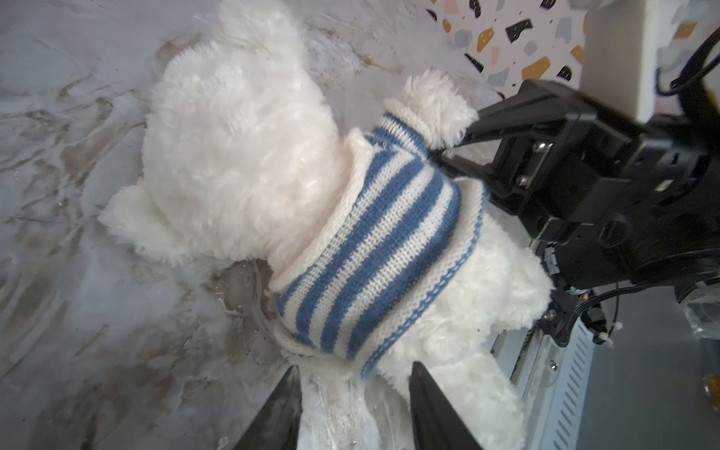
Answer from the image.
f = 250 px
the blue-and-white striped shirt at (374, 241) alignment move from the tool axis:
Right 1.0 cm; up 3.7 cm
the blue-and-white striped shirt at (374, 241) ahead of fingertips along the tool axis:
3.6 cm
